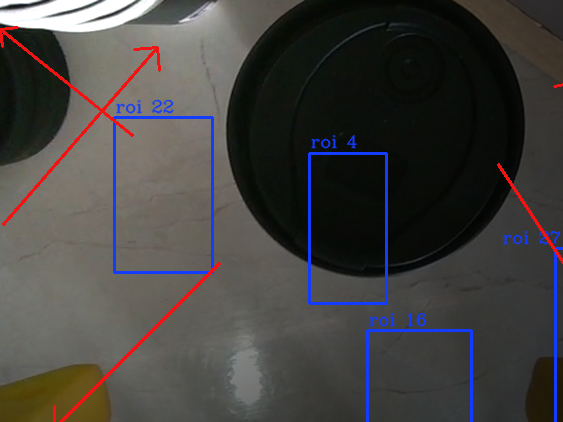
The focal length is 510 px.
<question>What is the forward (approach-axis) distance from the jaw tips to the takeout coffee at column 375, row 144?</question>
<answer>64 mm</answer>
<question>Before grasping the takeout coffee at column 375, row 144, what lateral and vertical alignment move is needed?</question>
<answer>Right by 17 mm, up by 25 mm</answer>
